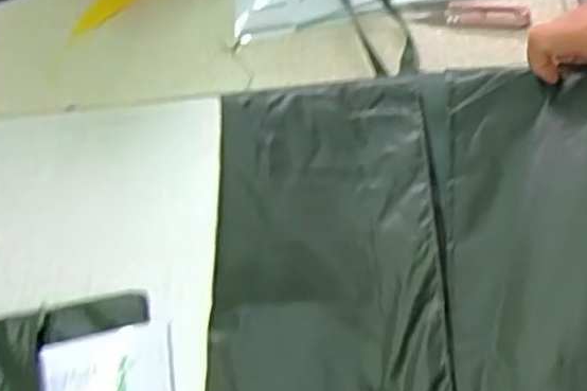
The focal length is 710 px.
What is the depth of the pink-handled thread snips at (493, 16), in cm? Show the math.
Opposite edges: (445, 13), (531, 18)
Actual size ≈ 7.3 cm
Size in the image = √((531 − 445)² + (18 − 13)²) = 86 px
Distance = focal length × actual size ÷ size in the image = 710 × 7.3 ÷ 86 = 60.3 cm
